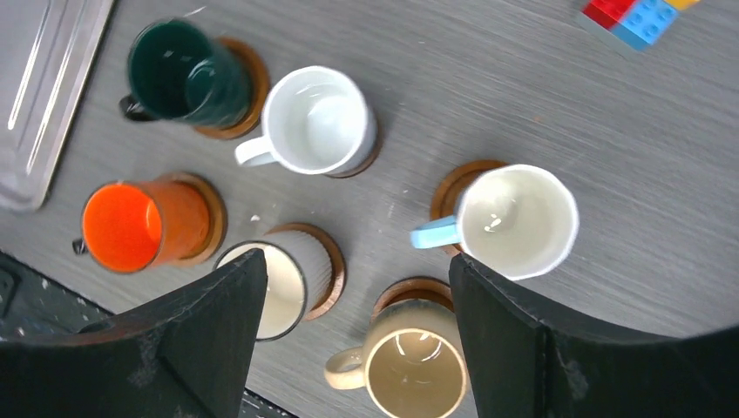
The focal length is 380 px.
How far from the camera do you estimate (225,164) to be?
427mm

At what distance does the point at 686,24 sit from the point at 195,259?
54.9 cm

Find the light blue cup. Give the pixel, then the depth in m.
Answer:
(518, 218), 0.279 m

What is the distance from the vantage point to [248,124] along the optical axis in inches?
16.09

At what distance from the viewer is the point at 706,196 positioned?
354 millimetres

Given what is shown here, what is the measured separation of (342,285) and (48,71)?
0.441 metres

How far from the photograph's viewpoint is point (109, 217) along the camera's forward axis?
376mm

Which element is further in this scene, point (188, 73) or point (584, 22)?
point (188, 73)

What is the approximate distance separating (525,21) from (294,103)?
239 millimetres

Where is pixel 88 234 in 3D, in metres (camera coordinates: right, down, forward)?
(-0.264, 0.020, 0.356)

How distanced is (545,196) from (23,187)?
1.952 feet

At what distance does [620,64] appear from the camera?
35.7 centimetres

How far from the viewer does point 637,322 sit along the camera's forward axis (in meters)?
0.372

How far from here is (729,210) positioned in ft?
1.155

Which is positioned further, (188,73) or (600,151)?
(188,73)

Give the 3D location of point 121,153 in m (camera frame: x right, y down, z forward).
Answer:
(-0.291, -0.072, 0.447)

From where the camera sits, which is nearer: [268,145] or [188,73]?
[268,145]

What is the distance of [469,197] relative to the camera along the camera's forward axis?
10.69 inches
